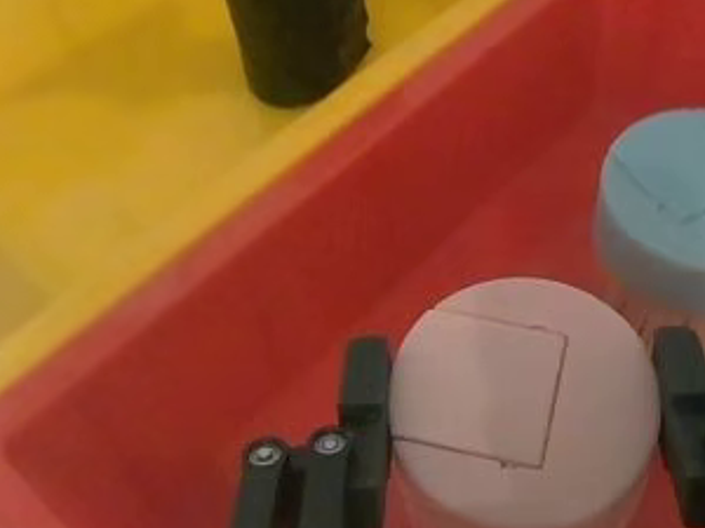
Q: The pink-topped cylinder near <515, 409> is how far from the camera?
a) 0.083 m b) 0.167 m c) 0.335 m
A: b)
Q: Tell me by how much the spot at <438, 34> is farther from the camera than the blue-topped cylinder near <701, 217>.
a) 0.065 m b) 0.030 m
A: a)
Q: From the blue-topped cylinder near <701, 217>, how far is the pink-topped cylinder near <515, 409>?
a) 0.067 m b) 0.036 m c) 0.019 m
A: a)
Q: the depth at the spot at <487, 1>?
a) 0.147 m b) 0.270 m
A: b)
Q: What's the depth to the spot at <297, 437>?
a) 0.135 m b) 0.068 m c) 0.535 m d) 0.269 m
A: d)
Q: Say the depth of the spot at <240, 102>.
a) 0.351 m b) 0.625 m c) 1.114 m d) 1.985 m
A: a)
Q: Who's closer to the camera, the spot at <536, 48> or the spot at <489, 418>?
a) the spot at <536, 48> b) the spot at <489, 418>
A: b)
